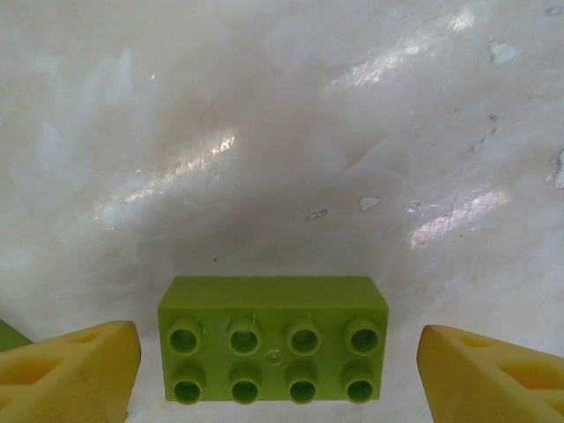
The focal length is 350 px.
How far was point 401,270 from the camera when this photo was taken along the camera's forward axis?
112mm

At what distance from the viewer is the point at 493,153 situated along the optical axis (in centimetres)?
10.3

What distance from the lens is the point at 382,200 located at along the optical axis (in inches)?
4.18

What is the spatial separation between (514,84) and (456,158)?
2.5 centimetres

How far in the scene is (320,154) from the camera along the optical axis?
10.2 cm

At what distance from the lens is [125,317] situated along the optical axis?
0.12m

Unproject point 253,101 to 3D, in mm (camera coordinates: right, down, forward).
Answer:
(-6, -32, 98)

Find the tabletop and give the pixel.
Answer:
[263,132]

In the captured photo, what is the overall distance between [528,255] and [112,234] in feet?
0.44

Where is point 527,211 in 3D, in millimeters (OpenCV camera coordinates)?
(79, -1, 108)

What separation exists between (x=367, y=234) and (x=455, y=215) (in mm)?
28

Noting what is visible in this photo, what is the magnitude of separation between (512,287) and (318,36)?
0.10 metres

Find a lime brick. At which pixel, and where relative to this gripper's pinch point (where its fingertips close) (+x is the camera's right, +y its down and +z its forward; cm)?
(273, 304), offset (-0.2, -0.9, 0.2)

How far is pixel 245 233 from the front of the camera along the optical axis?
0.354 ft

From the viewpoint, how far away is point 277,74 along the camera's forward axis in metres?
0.10

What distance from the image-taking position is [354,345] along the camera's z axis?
3.75 inches
